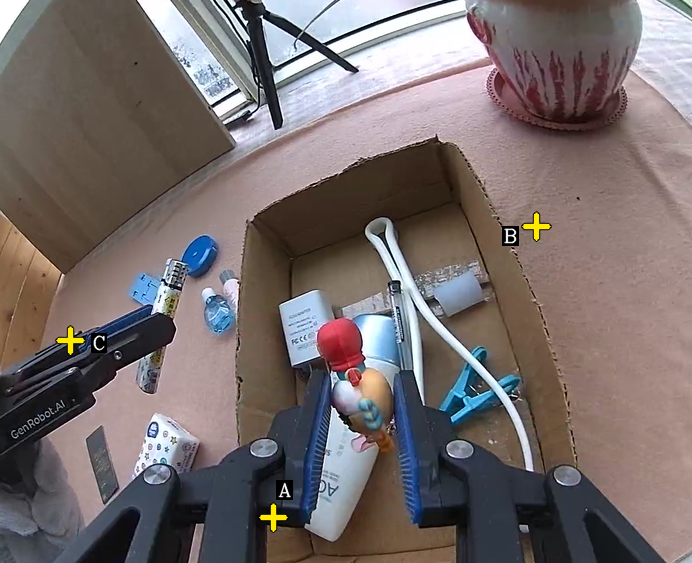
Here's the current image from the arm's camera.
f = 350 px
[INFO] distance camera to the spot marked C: 17.3 cm
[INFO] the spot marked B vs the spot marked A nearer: the spot marked A
